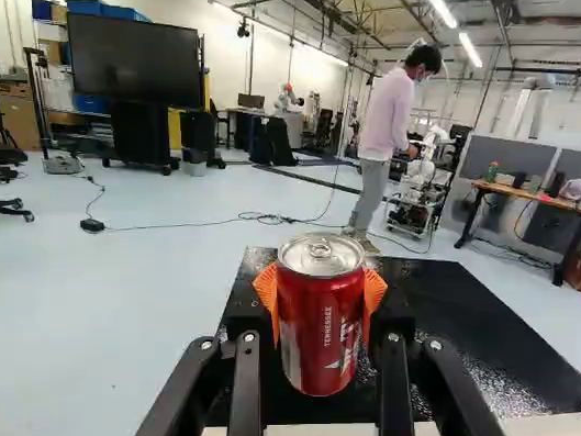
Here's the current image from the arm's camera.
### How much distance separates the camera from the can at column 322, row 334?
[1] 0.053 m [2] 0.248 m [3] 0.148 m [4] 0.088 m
3

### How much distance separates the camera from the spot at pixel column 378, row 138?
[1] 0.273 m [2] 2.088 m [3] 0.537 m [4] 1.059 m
2

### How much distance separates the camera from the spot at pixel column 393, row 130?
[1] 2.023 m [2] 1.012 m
1

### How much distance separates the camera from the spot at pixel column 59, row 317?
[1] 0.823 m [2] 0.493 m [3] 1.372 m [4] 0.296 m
3

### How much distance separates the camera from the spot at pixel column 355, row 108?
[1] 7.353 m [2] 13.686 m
1

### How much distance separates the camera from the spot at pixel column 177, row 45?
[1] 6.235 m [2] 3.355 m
2

